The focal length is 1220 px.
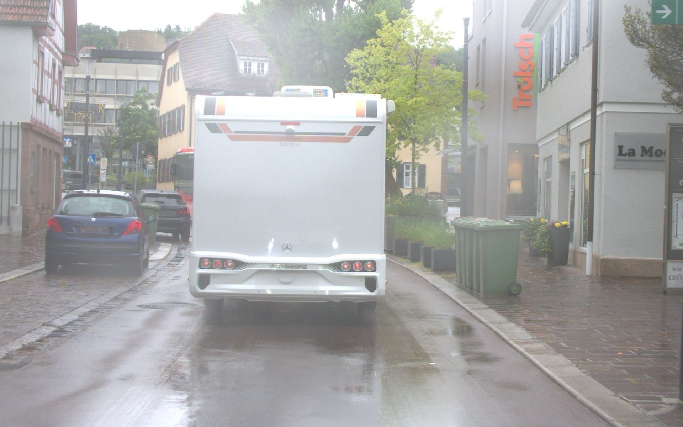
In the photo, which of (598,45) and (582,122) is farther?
(582,122)

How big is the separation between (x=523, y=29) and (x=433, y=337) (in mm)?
26606

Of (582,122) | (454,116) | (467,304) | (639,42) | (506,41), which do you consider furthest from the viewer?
(506,41)

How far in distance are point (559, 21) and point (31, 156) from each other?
14649 millimetres

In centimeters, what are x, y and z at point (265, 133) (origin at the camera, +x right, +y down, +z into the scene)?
(-82, -84, 1361)

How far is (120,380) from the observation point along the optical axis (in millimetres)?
9720

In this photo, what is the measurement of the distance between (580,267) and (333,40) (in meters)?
15.3

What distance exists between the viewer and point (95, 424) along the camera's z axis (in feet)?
25.9

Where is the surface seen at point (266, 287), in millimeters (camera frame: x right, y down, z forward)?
(-806, 867, 13569)

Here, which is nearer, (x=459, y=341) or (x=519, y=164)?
(x=459, y=341)

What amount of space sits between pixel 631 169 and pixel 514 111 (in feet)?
55.6

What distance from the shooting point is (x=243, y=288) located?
13556mm

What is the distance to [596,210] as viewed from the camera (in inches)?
963

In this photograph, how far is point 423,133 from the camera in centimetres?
2975

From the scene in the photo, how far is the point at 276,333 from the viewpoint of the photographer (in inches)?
532

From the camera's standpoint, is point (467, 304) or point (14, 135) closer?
point (467, 304)

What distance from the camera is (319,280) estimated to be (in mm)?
13462

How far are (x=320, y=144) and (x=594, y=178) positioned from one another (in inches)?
492

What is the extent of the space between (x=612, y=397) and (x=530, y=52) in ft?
99.0

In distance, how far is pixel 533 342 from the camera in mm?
12476

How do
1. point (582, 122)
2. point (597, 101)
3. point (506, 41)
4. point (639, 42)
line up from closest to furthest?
1. point (639, 42)
2. point (597, 101)
3. point (582, 122)
4. point (506, 41)

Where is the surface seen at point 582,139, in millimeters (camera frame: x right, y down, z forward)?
(5235, -1496, 26241)

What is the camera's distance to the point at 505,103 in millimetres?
38285
